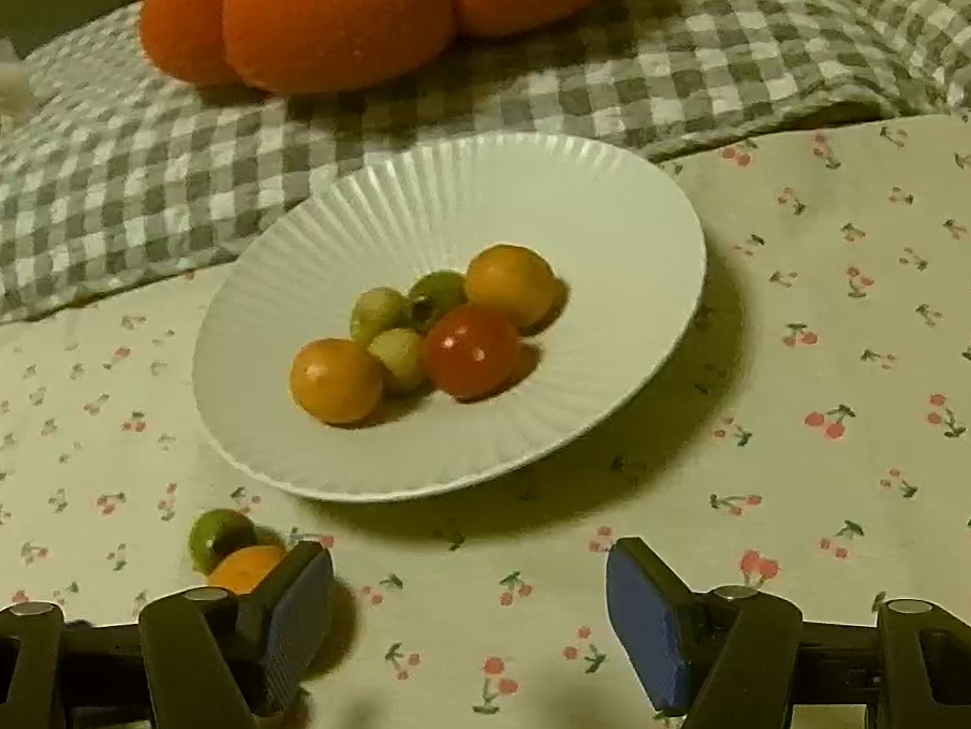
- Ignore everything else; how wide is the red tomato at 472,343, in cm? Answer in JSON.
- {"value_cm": 3.6}
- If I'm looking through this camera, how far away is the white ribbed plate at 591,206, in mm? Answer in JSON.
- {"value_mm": 338}
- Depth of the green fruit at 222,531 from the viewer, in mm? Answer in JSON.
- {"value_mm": 267}
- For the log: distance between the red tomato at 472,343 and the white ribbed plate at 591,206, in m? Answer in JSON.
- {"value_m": 0.092}
